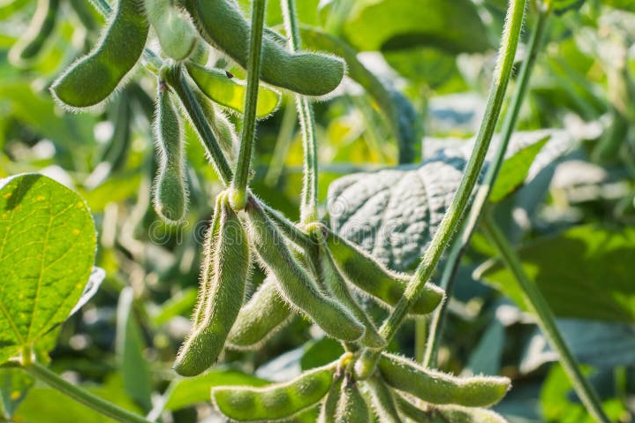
the green leaf at [132, 353] vs the soybean stem at [484, 186] nearer ... the soybean stem
farther target (the spot at pixel [123, 52], the soybean leaf at [394, 208]) ... the soybean leaf at [394, 208]
straight-line distance the soybean stem at [484, 186] to the fuzzy green pod at [219, 296] ... 11 cm
range to the spot at pixel [604, 201] ... 62 cm
distance from the spot at pixel [54, 218] to the soybean leaf at [394, 208] ... 10 cm
